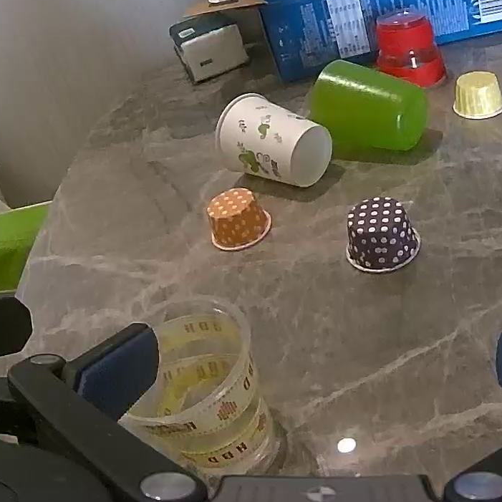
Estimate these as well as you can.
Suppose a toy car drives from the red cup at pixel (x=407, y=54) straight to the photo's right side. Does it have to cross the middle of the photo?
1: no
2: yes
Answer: 1
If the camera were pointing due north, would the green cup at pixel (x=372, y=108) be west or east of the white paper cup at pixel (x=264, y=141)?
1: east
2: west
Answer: 1
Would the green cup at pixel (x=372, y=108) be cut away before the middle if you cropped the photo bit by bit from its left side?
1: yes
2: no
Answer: 2
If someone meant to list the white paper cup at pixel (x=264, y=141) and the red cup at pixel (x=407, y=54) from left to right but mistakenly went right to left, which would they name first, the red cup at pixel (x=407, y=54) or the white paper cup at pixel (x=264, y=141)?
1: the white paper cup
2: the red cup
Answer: 2
